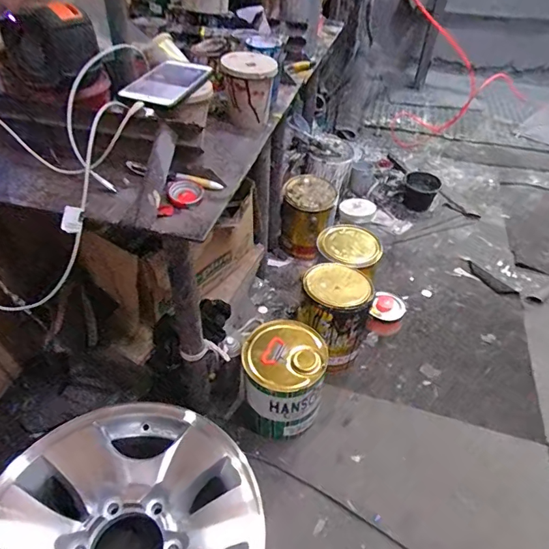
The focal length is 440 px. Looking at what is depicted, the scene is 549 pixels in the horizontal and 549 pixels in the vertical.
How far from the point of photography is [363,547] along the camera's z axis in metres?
0.788

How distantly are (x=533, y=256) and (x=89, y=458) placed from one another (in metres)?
1.437

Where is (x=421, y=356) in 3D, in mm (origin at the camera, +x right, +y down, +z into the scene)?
(378, 210, 1128)

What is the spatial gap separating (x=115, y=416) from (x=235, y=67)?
627 millimetres

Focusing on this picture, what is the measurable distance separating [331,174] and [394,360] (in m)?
0.707

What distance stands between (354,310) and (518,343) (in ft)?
1.765

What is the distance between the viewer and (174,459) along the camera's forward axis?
723mm

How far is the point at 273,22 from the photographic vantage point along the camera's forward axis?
1081 mm

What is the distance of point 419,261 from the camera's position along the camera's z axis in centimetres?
141.7

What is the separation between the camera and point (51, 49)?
632 mm

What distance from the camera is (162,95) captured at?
61.4cm

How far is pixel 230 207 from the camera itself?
99.8cm

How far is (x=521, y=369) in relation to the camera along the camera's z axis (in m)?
1.110

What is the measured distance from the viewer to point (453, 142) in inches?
87.16

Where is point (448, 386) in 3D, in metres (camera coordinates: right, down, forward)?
(0.418, 0.269, 1.055)

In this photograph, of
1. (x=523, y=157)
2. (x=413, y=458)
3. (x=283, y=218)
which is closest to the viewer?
(x=413, y=458)

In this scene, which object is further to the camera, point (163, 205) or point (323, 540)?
point (323, 540)

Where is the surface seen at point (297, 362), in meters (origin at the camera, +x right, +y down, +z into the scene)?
(0.045, 0.172, 0.852)

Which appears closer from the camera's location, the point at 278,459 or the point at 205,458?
the point at 205,458

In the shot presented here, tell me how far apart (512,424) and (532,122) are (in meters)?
2.020

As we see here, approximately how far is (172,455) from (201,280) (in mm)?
403

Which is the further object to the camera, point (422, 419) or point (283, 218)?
point (283, 218)

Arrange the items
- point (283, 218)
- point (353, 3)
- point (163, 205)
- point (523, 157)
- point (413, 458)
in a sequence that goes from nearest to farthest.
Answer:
point (163, 205) → point (413, 458) → point (283, 218) → point (353, 3) → point (523, 157)
